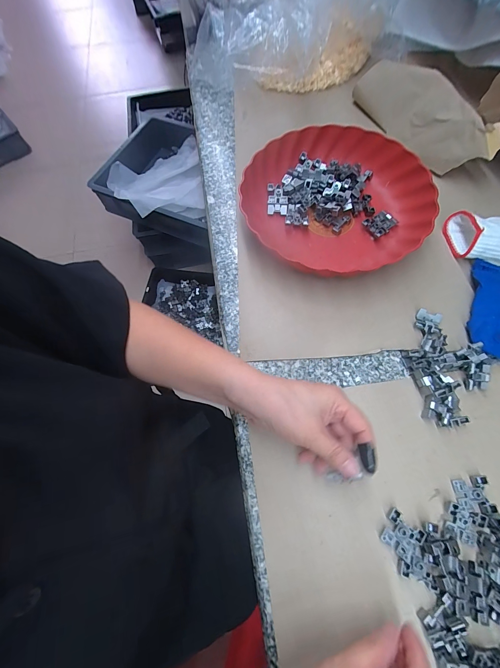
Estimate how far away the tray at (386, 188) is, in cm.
39.1
